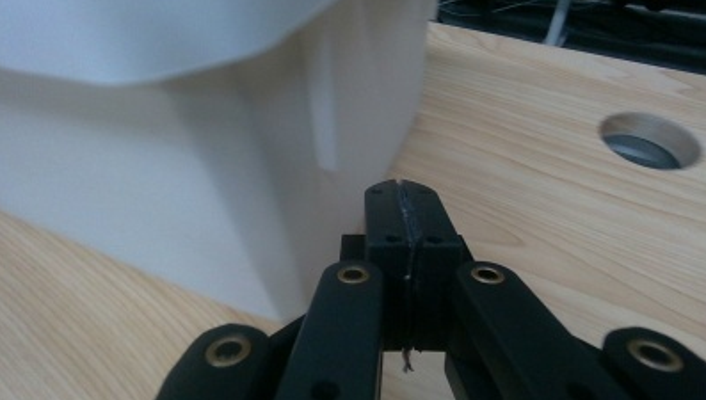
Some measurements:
Operator: What margin of depth does the spot at <479, 9> have over the spot at <648, 102>?
1. 128.0 cm
2. 58.7 cm
Robot: 1
Operator: If I drew a straight line from the spot at <100, 335> to the spot at <550, 262>, how long would it be?
1. 83.4 cm
2. 39.5 cm
3. 18.7 cm
Robot: 3
Operator: What's the range from the camera to the spot at <573, 278>?
1. 10.0 cm
2. 15.8 cm
Robot: 2
Operator: camera to the spot at <550, 262> distance pls
1. 57.6 cm
2. 8.7 cm
3. 30.7 cm
4. 16.4 cm
Robot: 4
Operator: What's the z-distance of the spot at <689, 223> from the camera?
1. 34.0 cm
2. 17.3 cm
3. 47.8 cm
4. 24.2 cm
Robot: 2
Operator: What's the distance to the spot at <100, 335> from the camera position?
1. 9.5 cm
2. 5.9 cm
3. 3.7 cm
4. 15.4 cm
Robot: 4
Operator: Does the spot at <653, 276> lie beyond 8.7 cm of the camera?
1. Yes
2. No
Robot: 1
